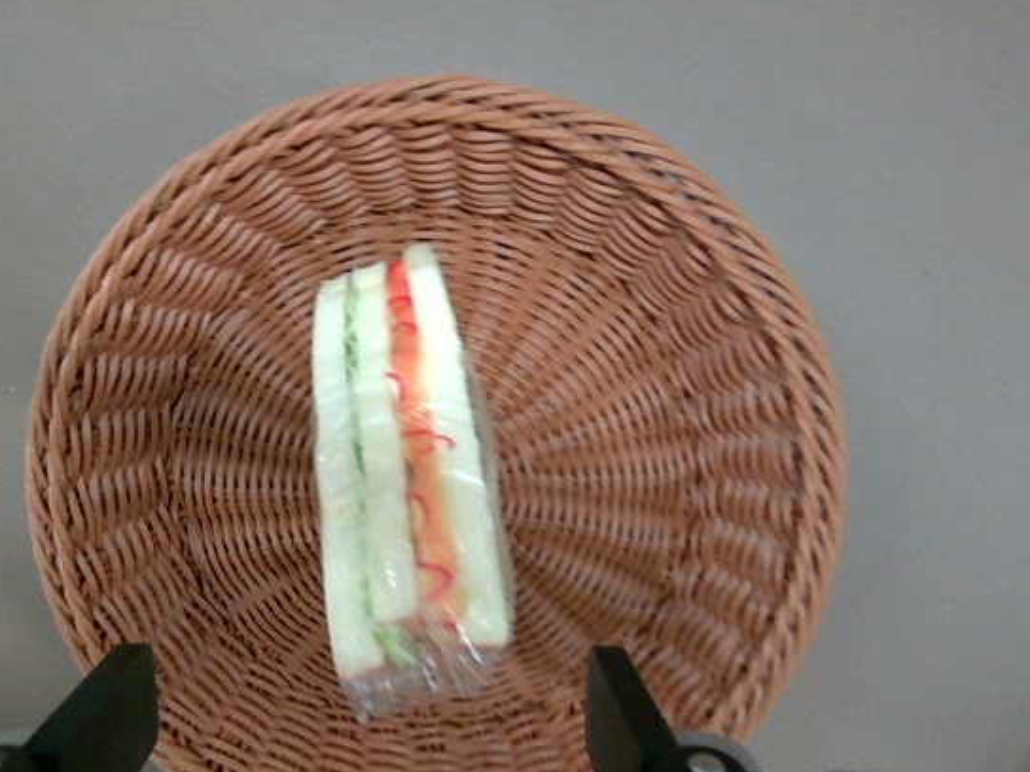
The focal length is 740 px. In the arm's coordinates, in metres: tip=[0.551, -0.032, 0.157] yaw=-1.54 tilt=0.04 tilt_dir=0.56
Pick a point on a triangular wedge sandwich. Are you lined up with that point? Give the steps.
Triangular wedge sandwich: at (409, 479)
Going straight down, the gripper lands at: (386, 608)
Error right in the picture: about 0.005 m
Error up in the picture: about 0.029 m
Picture right, in the arm's axes = (cos(yaw), sin(yaw)) = (cos(-1.54), sin(-1.54)) = (0.031, -1.000)
Picture up, in the arm's axes = (-sin(yaw), cos(yaw)) = (1.000, 0.031)
Move = error right * picture right + error up * picture up = 0.005 * (0.031, -1.000) + 0.029 * (1.000, 0.031) = (0.029, -0.004) m
Goal = tip + move = (0.551, -0.032) + (0.029, -0.004) = (0.580, -0.036) m
Distance to move = sqrt(0.029^2 + (-0.004)^2) = 0.029 m
Lined up (within 0.02 m)? 0.029 >= 0.02, so no
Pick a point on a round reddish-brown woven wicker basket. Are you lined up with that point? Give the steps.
Round reddish-brown woven wicker basket: at (673, 451)
Going straight down, the gripper lands at: (386, 608)
Error right in the picture: about 0.109 m
Error up in the picture: about 0.021 m
Picture right, in the arm's axes = (cos(yaw), sin(yaw)) = (cos(-1.54), sin(-1.54)) = (0.031, -1.000)
Picture up, in the arm's axes = (-sin(yaw), cos(yaw)) = (1.000, 0.031)
Move = error right * picture right + error up * picture up = 0.109 * (0.031, -1.000) + 0.021 * (1.000, 0.031) = (0.024, -0.108) m
Goal = tip + move = (0.551, -0.032) + (0.024, -0.108) = (0.575, -0.140) m
Distance to move = sqrt(0.024^2 + (-0.108)^2) = 0.111 m
Lined up (within 0.02 m)? 0.111 >= 0.02, so no
